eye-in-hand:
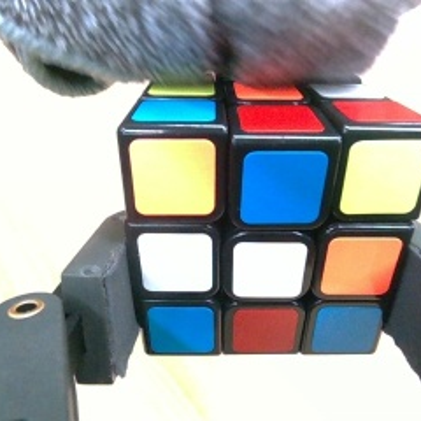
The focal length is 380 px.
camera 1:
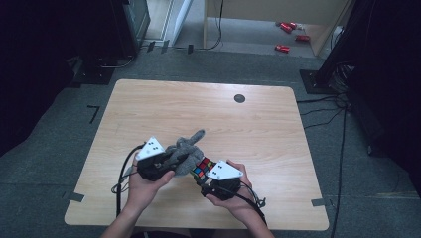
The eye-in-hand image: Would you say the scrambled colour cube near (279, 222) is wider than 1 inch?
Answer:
yes
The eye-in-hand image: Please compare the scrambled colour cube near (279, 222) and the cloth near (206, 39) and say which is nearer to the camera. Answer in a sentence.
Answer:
The scrambled colour cube is nearer.
